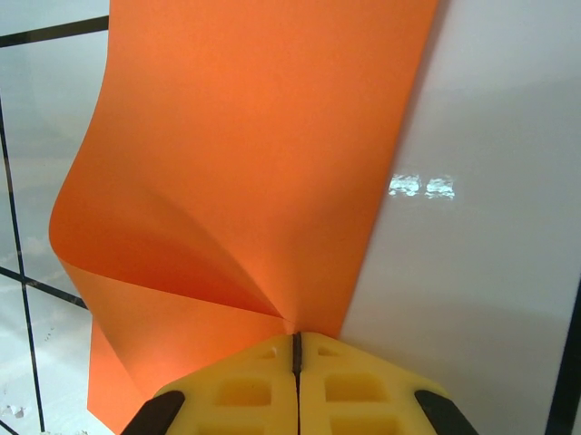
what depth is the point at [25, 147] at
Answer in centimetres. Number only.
14.3
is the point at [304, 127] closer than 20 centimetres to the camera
Yes
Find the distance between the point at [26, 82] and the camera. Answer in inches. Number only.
5.3
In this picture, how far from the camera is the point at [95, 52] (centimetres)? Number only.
11.3
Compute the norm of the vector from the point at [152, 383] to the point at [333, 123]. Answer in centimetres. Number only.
11.1
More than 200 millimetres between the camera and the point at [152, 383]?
No
